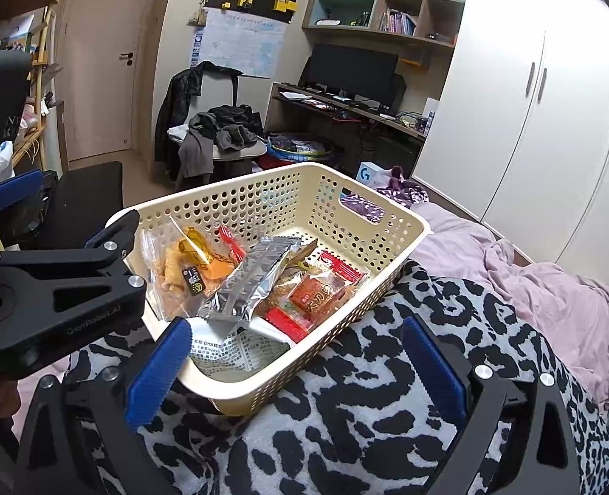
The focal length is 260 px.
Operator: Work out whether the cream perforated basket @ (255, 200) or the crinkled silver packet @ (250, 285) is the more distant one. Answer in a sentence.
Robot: It would be the cream perforated basket.
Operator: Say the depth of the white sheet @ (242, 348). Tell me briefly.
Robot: Close to 16.5 centimetres.
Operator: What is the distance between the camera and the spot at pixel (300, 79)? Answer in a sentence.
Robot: I'd say 202.7 centimetres.
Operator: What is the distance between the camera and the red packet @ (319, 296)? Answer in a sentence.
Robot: I'd estimate 18.3 centimetres.
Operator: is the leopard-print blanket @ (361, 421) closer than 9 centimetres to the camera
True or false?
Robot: False.
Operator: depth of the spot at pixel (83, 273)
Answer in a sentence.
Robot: The camera is 8.3 centimetres from the spot at pixel (83, 273).
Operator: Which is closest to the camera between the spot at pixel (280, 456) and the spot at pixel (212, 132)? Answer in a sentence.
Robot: I'd say the spot at pixel (280, 456).
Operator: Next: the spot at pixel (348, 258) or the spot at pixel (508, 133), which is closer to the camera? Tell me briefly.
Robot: The spot at pixel (348, 258), it seems.
